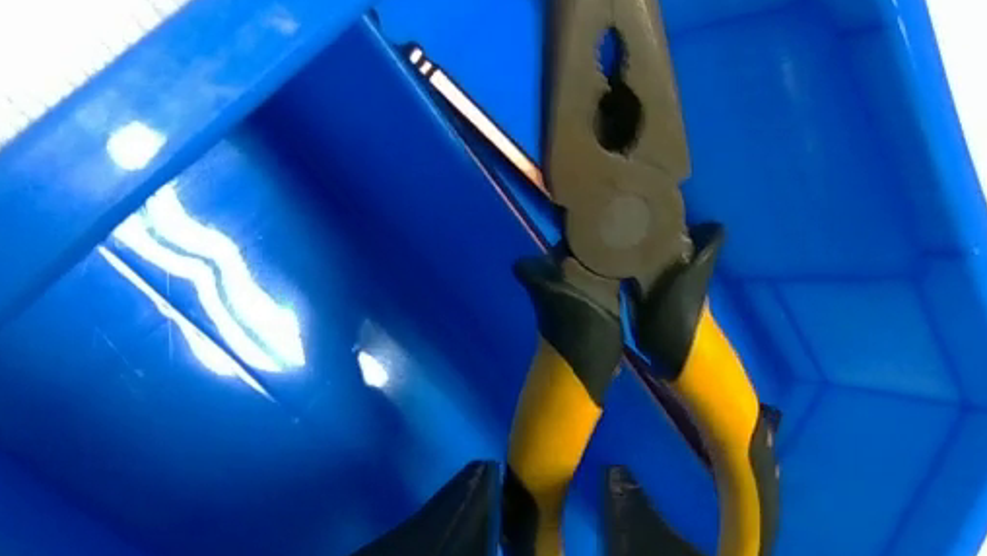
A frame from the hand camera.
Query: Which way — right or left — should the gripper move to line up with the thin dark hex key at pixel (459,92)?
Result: left
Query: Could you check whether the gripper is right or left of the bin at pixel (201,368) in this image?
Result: right
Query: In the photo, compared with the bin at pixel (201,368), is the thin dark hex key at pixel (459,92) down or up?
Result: up
